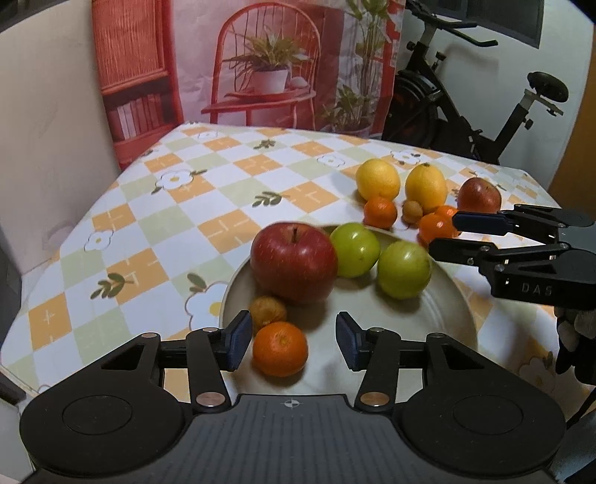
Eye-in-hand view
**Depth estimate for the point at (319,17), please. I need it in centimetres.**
About 70.6 cm

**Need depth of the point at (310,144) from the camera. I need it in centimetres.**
About 46.1 cm

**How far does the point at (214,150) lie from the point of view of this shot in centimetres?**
About 42.4 cm

